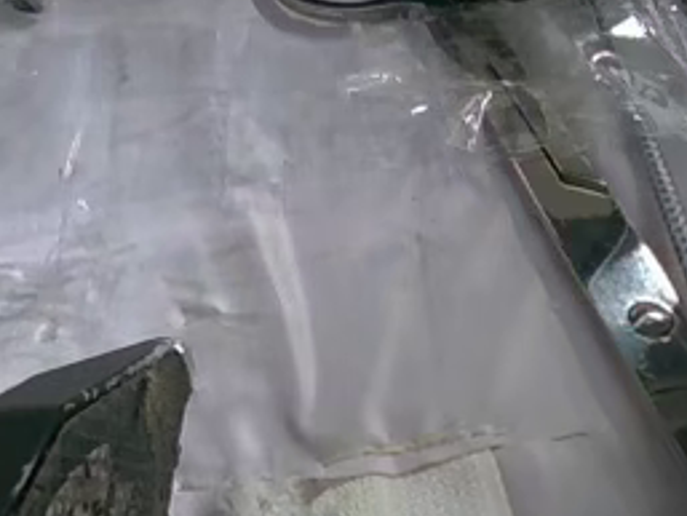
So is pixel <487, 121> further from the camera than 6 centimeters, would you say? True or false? True.
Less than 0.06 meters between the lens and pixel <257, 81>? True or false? False.
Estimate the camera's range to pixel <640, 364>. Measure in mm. 105 millimeters from the camera.
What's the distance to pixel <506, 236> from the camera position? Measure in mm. Roughly 118 millimeters.
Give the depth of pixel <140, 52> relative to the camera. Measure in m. I'd estimate 0.145 meters.
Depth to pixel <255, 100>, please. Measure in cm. Approximately 13.7 centimeters.
